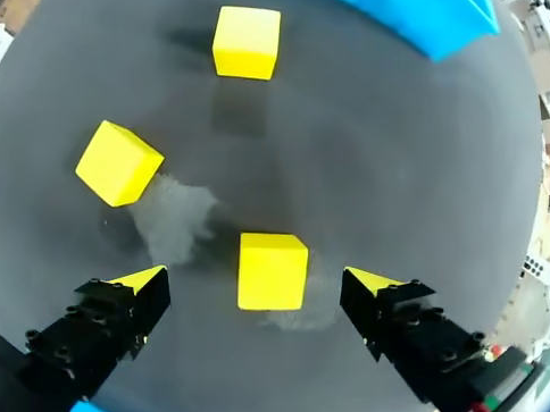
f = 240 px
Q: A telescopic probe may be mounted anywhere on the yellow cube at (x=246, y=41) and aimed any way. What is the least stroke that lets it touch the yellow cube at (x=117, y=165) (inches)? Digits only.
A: 2.0
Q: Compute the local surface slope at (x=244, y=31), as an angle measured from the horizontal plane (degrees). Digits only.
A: 2
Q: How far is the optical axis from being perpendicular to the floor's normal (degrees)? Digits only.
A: 80
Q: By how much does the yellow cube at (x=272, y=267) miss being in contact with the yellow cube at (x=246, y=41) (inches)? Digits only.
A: 3.3
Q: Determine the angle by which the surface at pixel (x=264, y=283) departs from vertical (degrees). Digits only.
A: 89
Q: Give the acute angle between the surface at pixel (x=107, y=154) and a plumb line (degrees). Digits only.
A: 89
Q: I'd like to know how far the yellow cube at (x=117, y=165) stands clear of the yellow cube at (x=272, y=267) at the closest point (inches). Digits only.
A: 2.1
